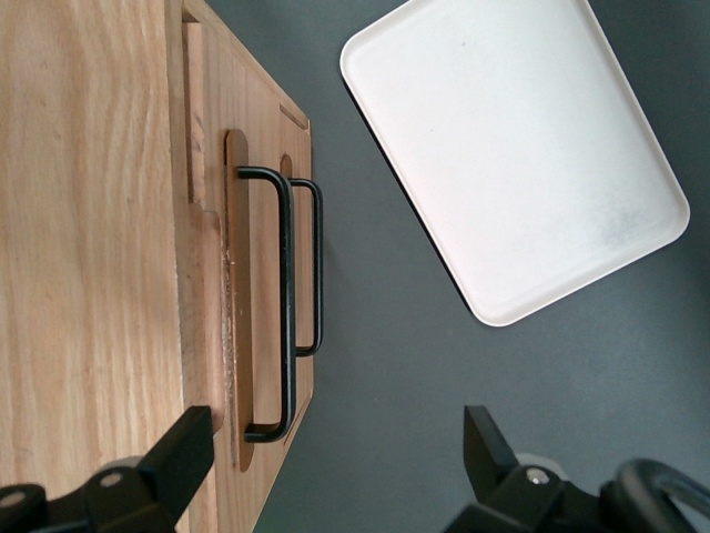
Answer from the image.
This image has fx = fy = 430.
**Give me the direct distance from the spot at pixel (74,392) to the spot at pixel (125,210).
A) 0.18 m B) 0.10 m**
B)

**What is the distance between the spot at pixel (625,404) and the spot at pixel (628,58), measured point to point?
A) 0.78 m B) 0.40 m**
B)

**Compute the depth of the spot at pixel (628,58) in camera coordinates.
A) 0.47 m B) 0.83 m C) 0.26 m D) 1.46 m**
A)

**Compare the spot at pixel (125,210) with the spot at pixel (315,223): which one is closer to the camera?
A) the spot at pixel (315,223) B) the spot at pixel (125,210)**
B)

